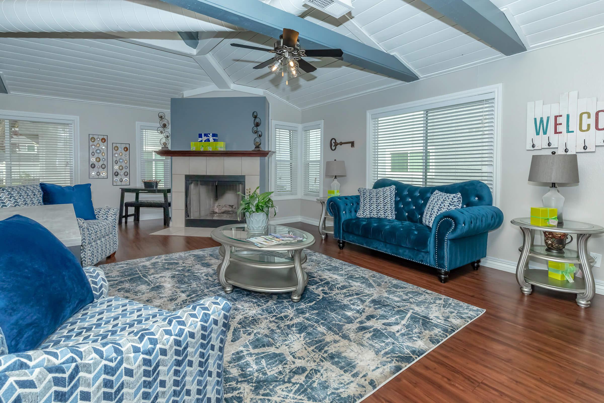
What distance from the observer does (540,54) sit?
3.33 meters

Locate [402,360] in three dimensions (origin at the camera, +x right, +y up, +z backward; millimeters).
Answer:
(585, -927, -1893)

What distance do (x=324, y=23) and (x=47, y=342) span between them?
153 inches

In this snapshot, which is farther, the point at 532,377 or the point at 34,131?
the point at 34,131

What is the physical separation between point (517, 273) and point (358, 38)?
3092mm

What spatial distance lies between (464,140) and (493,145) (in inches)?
14.4

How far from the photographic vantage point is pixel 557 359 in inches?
75.6

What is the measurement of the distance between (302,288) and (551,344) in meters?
1.71

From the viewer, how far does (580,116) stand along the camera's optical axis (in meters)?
3.06

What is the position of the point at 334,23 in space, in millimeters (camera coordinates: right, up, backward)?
(378, 2061, -3773)

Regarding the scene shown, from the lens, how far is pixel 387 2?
3311 mm

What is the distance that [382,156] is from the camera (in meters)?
5.18

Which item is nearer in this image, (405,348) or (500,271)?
(405,348)

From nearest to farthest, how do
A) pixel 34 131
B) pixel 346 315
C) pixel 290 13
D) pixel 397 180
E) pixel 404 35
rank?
pixel 346 315 → pixel 290 13 → pixel 404 35 → pixel 397 180 → pixel 34 131

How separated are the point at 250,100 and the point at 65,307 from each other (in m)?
5.22

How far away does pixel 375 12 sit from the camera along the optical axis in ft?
11.4

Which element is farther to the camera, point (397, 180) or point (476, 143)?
point (397, 180)

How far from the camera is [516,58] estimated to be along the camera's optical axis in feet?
11.6

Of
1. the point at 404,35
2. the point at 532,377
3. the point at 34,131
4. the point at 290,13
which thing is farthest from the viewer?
the point at 34,131

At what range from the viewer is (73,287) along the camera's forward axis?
134cm

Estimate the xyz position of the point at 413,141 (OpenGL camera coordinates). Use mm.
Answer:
(1615, 874, -4715)

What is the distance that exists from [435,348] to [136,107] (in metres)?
6.90

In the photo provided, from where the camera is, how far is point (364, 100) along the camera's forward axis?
5.39 meters
